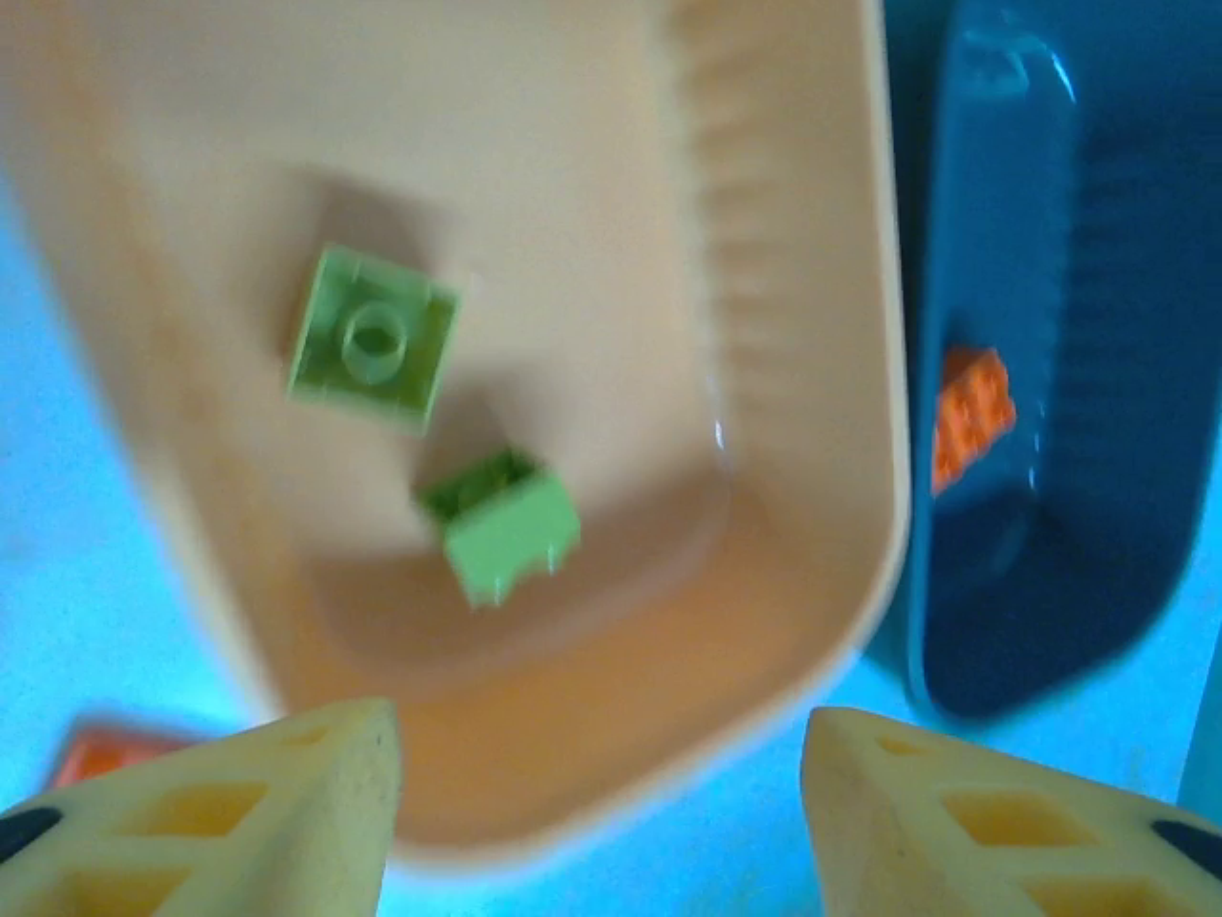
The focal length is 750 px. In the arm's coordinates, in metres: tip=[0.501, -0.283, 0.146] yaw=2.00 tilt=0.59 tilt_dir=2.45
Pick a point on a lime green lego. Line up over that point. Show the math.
Lime green lego: pixel (379, 319)
Spot straight below the gripper: (371, 518)
Error right in the picture ≈ 0.001 m
Error up in the picture ≈ 0.049 m
Picture right, in the arm's axes = (cos(yaw), sin(yaw)) = (cos(2.00), sin(2.00)) = (-0.416, 0.909)
Picture up, in the arm's axes = (-sin(yaw), cos(yaw)) = (-0.909, -0.416)
Move = error right × picture right + error up × picture up = 0.001 × (-0.416, 0.909) + 0.049 × (-0.909, -0.416) = (-0.045, -0.019) m
Goal = tip + move = (0.501, -0.283) + (-0.045, -0.019) = (0.456, -0.302) m
Length of the move = √((-0.045)² + (-0.019)²) = 0.049 m
Already lined up (within 0.02 m)? 0.049 ≥ 0.02, so no
